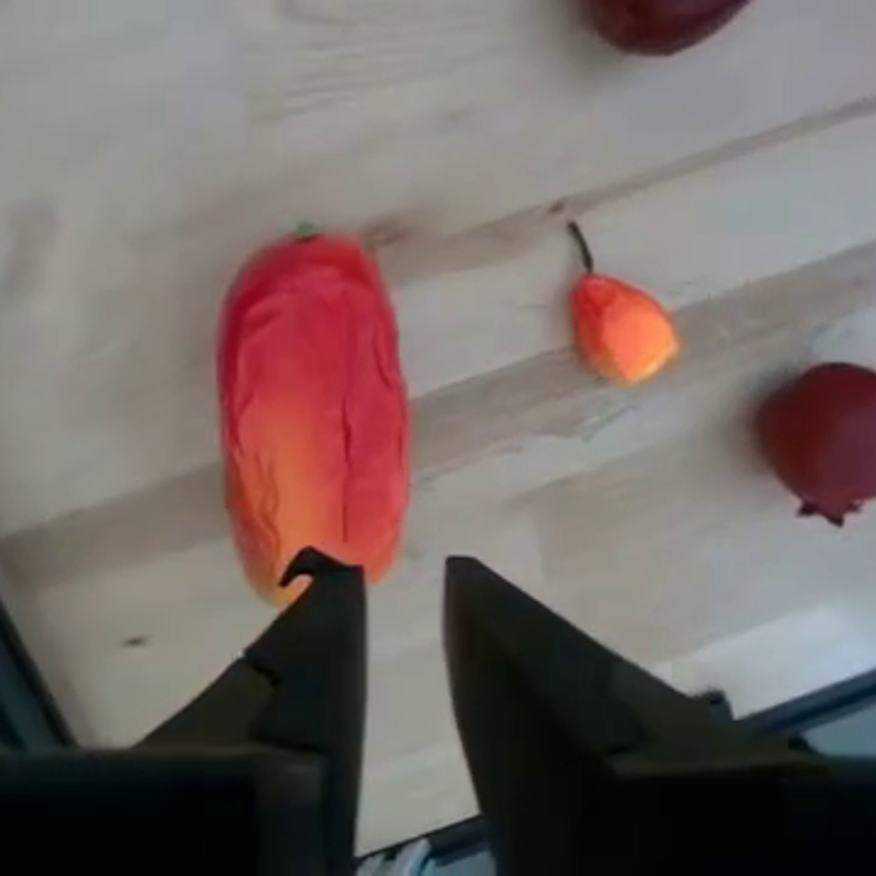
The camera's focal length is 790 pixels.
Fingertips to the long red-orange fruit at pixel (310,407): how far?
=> Looks like 10.6 centimeters.
